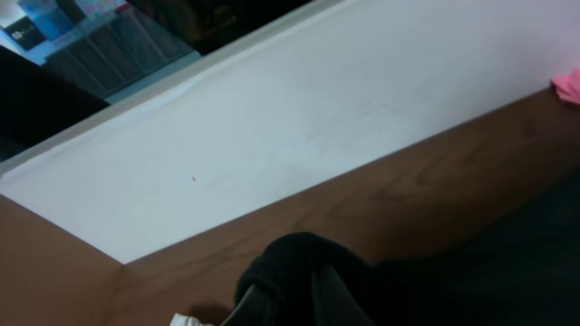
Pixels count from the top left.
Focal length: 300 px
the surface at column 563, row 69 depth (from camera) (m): 0.636
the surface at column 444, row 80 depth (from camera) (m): 0.606
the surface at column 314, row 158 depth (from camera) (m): 0.688
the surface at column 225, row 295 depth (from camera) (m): 0.628
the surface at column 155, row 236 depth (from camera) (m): 0.777
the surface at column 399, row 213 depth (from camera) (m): 0.598
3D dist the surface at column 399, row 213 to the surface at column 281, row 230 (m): 0.265
